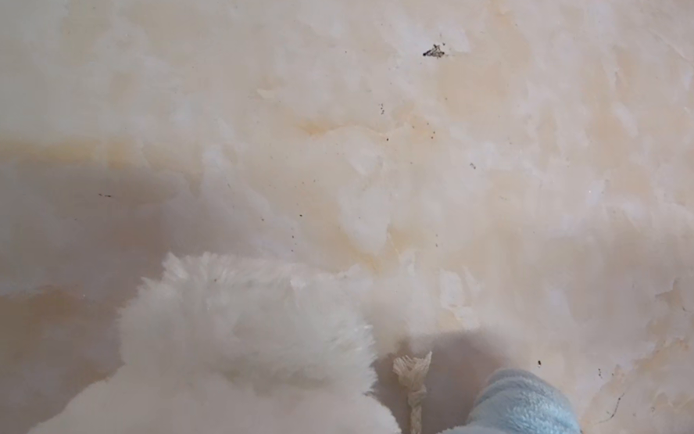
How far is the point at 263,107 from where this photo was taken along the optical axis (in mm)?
235

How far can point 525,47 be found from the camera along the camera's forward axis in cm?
31.0

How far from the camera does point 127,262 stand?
0.644 feet

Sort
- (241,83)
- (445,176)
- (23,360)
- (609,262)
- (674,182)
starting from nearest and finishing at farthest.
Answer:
(23,360) → (241,83) → (445,176) → (609,262) → (674,182)

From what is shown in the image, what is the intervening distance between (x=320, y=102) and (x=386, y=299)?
0.288ft

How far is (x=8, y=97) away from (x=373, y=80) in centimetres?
14.4

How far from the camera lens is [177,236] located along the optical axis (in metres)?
0.20

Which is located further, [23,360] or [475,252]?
[475,252]

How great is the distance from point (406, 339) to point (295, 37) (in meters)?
0.14

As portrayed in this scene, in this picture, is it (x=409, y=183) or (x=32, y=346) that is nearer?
(x=32, y=346)

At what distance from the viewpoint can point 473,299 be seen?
0.804 feet

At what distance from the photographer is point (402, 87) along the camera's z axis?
10.49 inches

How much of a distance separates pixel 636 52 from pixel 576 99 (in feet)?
0.26

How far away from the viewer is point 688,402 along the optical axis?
27.9 centimetres

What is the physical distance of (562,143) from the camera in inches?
11.76

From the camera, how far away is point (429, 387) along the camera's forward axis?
22.3cm

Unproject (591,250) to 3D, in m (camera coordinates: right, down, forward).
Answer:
(0.139, 0.018, 0.283)

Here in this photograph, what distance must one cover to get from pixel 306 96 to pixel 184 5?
58mm

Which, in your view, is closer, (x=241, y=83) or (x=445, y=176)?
(x=241, y=83)

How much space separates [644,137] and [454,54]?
14.6 cm

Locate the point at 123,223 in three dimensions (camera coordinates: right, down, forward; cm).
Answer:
(-7.9, 0.3, 20.0)

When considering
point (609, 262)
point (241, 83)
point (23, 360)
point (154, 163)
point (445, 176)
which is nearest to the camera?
point (23, 360)

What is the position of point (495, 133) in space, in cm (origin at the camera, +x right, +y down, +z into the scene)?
(8.1, -4.1, 28.1)
